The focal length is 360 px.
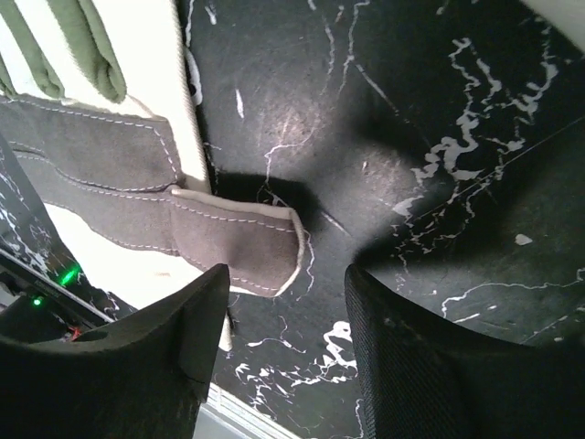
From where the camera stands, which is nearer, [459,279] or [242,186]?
[459,279]

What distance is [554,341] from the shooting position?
0.128 metres

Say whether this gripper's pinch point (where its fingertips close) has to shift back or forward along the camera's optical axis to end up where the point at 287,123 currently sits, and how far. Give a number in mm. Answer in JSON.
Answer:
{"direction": "back", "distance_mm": 27}

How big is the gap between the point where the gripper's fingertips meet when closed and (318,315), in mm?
49

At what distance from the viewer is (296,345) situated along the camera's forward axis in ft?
0.709

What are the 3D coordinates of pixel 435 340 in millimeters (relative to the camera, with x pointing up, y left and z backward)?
(-23, -28, -70)

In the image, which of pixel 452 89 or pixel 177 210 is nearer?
pixel 452 89

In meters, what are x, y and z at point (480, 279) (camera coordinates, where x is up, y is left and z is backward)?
(-0.020, -0.066, -0.126)

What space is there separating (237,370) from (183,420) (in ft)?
0.692

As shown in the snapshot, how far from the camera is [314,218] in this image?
144 mm

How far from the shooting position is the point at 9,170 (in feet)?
0.817

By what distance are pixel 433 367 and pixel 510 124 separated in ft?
0.219

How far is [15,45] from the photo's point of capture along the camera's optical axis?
0.463 ft

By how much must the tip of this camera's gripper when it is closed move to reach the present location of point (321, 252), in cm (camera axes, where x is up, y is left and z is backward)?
(0.7, -1.5, -0.6)

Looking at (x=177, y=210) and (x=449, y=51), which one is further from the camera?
(x=177, y=210)

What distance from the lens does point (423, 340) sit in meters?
0.071

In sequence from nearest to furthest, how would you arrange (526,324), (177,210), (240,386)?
1. (526,324)
2. (177,210)
3. (240,386)

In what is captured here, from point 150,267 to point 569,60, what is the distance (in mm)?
197

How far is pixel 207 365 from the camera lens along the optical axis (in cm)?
11.6

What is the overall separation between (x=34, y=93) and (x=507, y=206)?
7.57 inches

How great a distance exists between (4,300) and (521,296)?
21.25 inches

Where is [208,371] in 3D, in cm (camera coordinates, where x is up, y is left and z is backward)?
(-4.9, 2.8, -11.7)

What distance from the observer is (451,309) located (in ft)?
0.462

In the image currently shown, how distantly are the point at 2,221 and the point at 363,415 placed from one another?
0.351 m

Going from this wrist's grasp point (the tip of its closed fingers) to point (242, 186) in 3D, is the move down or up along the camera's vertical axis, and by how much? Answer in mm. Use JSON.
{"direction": "up", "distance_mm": 35}

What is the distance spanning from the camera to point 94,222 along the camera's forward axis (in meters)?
0.194

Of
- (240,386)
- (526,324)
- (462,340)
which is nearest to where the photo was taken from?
(462,340)
